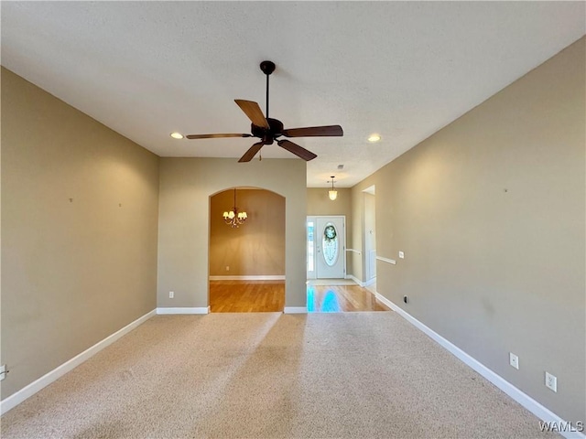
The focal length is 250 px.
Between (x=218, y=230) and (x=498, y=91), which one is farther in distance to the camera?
(x=218, y=230)

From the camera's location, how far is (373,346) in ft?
10.7

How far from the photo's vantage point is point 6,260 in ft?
6.89

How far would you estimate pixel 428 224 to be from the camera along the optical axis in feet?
11.8

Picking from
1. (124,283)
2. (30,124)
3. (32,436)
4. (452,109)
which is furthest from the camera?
(124,283)

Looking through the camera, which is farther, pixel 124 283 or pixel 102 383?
pixel 124 283

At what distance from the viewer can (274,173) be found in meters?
4.65

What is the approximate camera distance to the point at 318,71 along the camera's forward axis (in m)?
2.12

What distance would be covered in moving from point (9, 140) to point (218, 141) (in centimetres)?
211

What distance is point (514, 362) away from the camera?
2.24m

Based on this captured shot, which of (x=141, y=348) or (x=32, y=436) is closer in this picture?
(x=32, y=436)

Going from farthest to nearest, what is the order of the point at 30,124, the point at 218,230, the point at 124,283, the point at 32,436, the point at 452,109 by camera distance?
the point at 218,230 → the point at 124,283 → the point at 452,109 → the point at 30,124 → the point at 32,436

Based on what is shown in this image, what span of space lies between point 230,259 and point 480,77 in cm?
707

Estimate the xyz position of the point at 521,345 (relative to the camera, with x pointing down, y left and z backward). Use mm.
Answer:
(1081, -1961, -2172)

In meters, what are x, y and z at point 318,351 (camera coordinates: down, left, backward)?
(1.63, -0.31, -3.12)

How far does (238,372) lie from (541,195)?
3.18m

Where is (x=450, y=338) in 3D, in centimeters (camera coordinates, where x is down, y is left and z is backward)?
(146, -193, -310)

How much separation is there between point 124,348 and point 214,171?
2970 millimetres

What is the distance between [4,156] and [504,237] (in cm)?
439

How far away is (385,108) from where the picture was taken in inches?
108

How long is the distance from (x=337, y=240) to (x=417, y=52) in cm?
633

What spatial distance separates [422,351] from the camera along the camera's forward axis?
3113 millimetres

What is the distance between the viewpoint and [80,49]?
186cm
